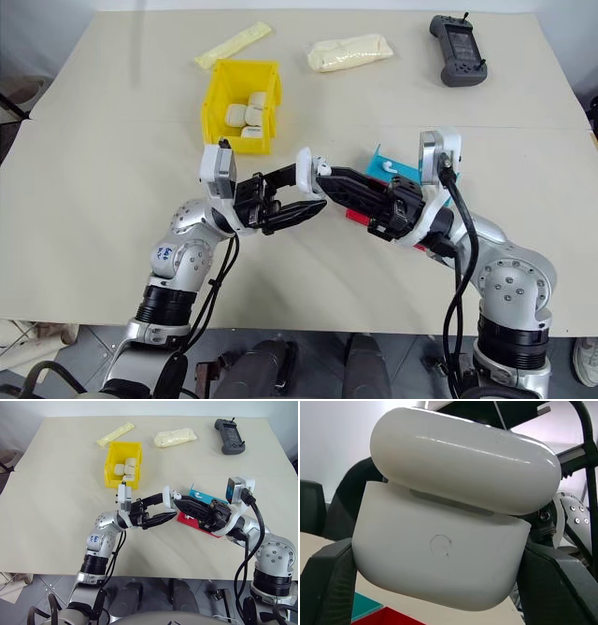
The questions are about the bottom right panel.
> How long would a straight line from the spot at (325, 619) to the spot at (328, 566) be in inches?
0.6
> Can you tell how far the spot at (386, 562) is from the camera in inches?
3.4
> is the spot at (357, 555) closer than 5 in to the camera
Yes.
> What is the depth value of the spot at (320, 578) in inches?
2.7
